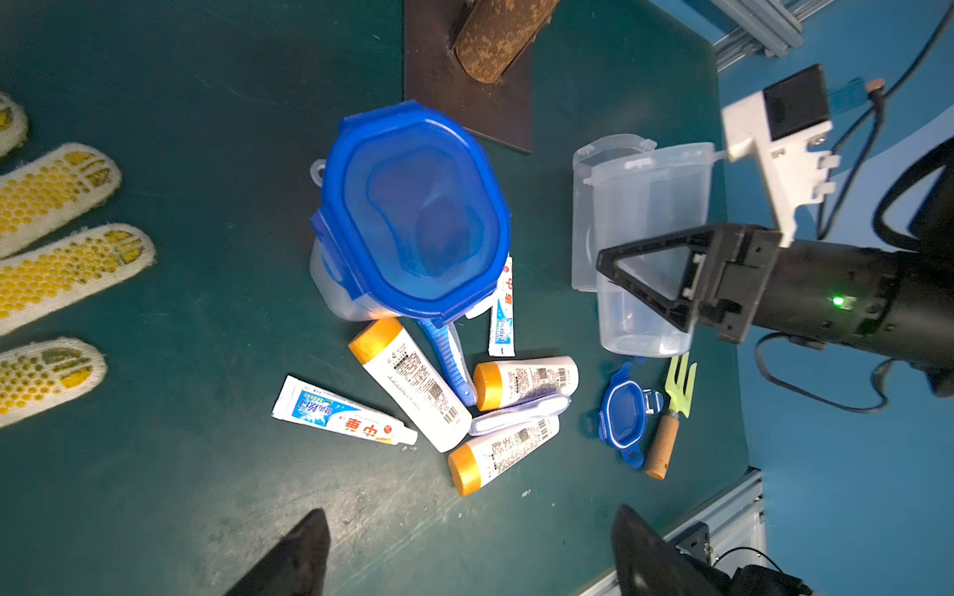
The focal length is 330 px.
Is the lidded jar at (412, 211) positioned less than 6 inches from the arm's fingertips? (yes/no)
yes

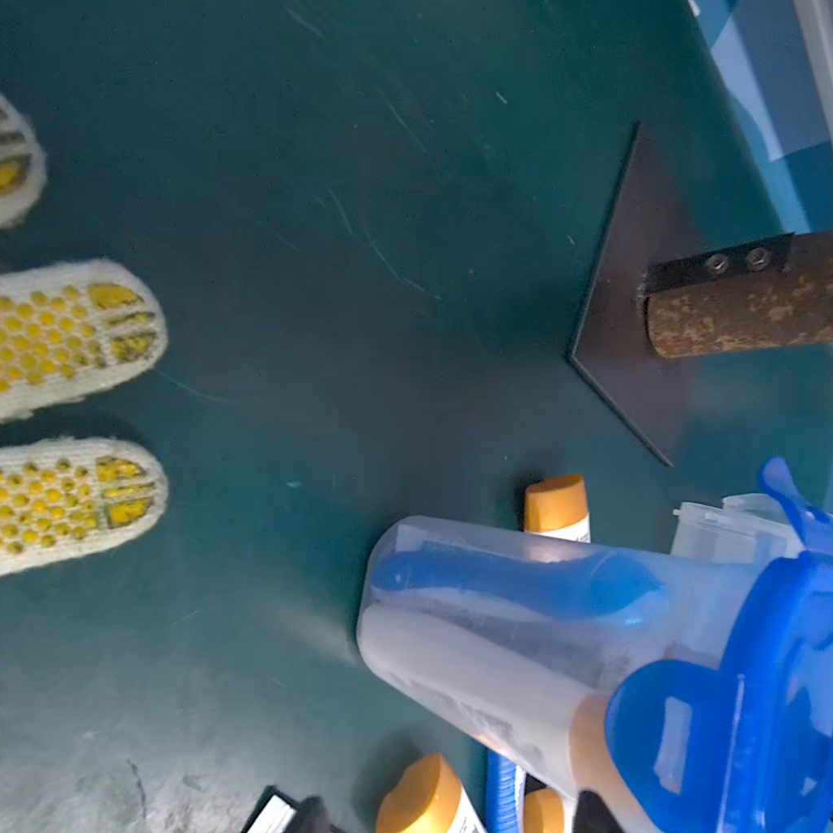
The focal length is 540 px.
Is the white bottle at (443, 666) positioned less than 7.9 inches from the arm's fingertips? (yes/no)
yes

